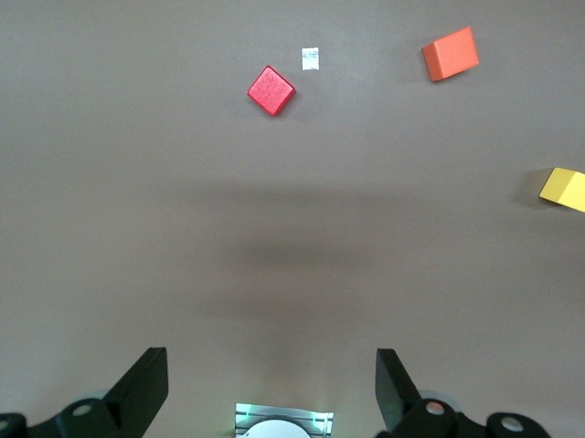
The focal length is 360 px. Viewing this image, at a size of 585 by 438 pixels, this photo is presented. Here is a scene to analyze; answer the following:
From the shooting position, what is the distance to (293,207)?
0.581m

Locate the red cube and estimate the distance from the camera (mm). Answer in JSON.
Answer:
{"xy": [271, 91], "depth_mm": 490}

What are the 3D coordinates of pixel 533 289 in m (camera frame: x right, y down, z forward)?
(0.412, 0.116, 0.607)

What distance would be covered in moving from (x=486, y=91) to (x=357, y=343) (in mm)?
470

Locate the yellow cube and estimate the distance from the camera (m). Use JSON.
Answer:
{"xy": [563, 189], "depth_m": 0.513}

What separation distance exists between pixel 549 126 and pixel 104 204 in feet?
2.344

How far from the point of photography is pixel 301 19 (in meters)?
0.497

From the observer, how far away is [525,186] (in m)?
0.554

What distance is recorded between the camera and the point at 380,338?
650mm

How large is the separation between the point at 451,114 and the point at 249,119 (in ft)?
0.996

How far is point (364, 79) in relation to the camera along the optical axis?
517 millimetres

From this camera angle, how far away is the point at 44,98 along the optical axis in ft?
1.785

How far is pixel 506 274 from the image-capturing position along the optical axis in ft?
1.970

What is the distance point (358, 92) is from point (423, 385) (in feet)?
1.816

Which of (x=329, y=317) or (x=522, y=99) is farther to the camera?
(x=329, y=317)

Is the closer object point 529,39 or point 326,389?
point 529,39

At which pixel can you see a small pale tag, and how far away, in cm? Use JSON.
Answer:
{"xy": [311, 59], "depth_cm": 51.2}

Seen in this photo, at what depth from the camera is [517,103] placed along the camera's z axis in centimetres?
51.7

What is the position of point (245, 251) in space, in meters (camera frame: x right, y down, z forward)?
(-0.086, 0.049, 0.609)
